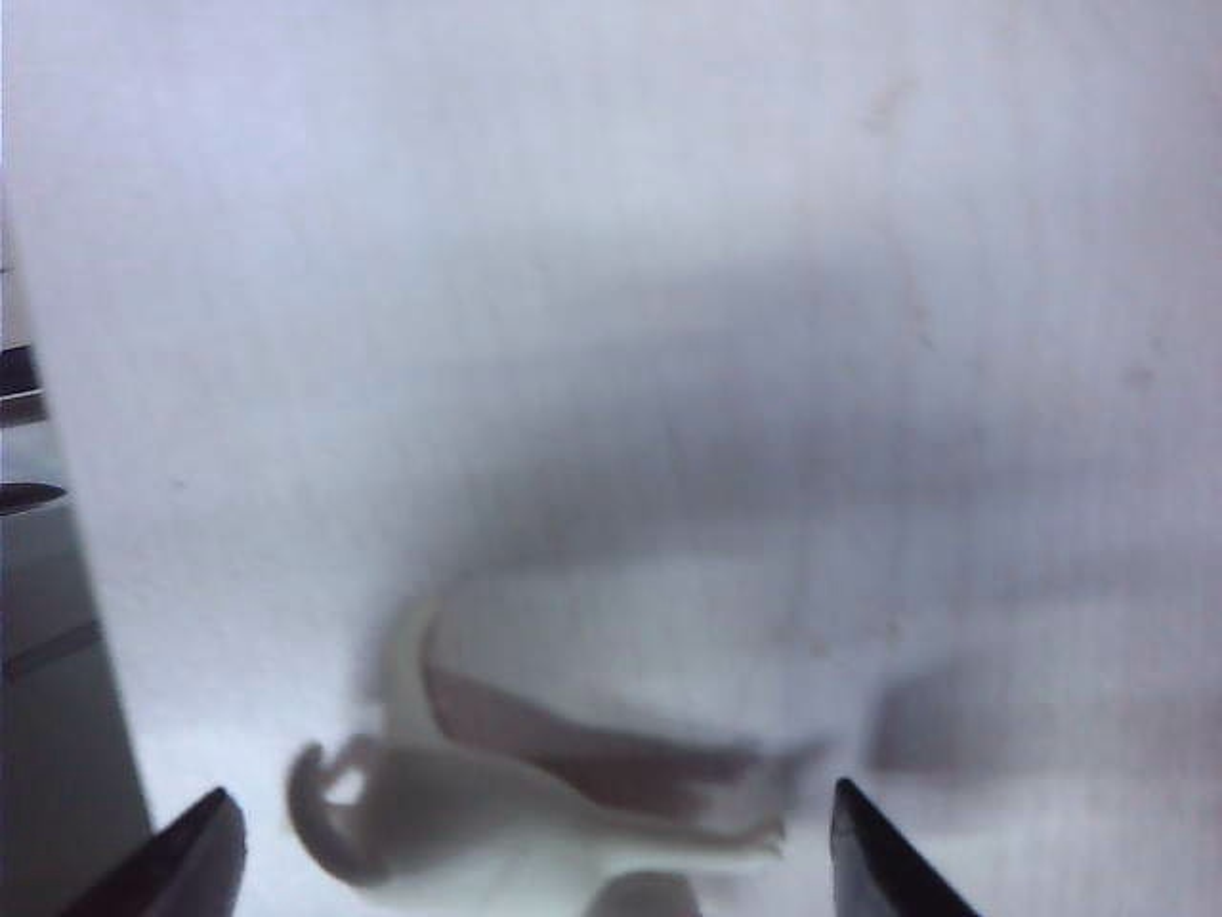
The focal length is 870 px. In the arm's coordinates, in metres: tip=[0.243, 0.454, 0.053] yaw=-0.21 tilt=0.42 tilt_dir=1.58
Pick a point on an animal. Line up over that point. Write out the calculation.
Animal: at (499, 812)
Going straight down, the gripper lands at: (566, 726)
Offset right in the image ≈ -0.007 m
Offset up in the image ≈ -0.008 m
Image right, in the arm's axes = (cos(yaw), sin(yaw)) = (cos(-0.21), sin(-0.21)) = (0.978, -0.208)
Image up, in the arm's axes = (-sin(yaw), cos(yaw)) = (0.208, 0.978)
Move = offset right · image right + offset up · image up = -0.007 · (0.978, -0.208) + (-0.008) · (0.208, 0.978) = (-0.009, -0.006) m
Target = tip + move = (0.243, 0.454) + (-0.009, -0.006) = (0.234, 0.448) m
Distance to move = √((-0.009)² + (-0.006)²) = 0.011 m
Lined up before the move (within 0.02 m)? 0.011 < 0.02, so yes
